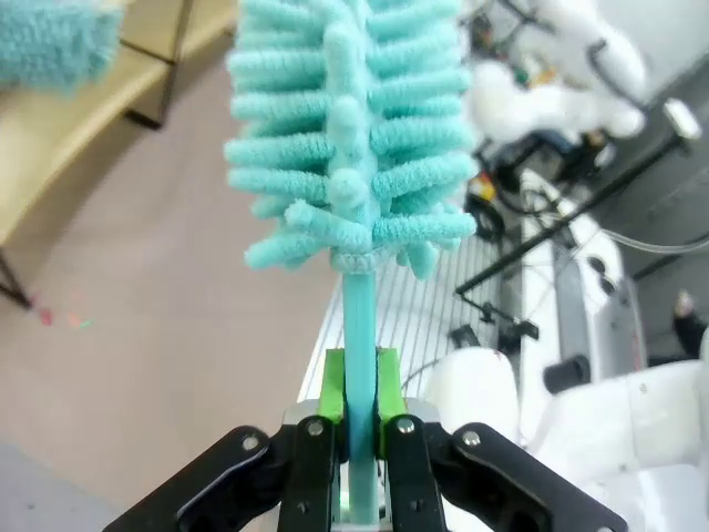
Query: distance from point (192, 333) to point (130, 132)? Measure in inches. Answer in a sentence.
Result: Measured in 3D, the distance from point (192, 333) to point (130, 132) is 15.8 in.
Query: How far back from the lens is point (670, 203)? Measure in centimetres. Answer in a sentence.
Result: Relative to the camera, point (670, 203) sits at a depth of 248.9 cm.
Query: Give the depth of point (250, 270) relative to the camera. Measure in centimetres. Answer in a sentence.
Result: Seen from the camera, point (250, 270) lies at a depth of 64.1 cm.
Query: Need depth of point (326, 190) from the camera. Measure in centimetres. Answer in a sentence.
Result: From where the picture was taken, point (326, 190) is about 10.0 cm away.
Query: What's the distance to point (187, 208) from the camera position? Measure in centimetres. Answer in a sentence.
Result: In camera coordinates, point (187, 208) has a depth of 63.4 cm.
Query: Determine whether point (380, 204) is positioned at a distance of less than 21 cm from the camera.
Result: Yes.
